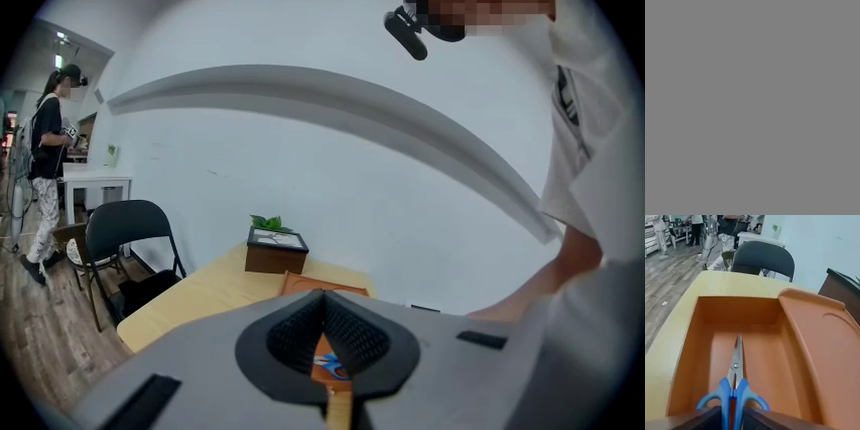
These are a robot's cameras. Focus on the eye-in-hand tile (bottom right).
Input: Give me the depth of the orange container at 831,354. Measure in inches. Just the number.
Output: 4.9
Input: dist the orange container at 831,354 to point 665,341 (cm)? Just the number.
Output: 24.1
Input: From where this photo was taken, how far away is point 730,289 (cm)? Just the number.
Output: 32.9
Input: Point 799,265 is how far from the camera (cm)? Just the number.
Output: 110.0
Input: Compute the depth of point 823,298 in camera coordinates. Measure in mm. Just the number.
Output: 199
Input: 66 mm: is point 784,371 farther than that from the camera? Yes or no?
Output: Yes
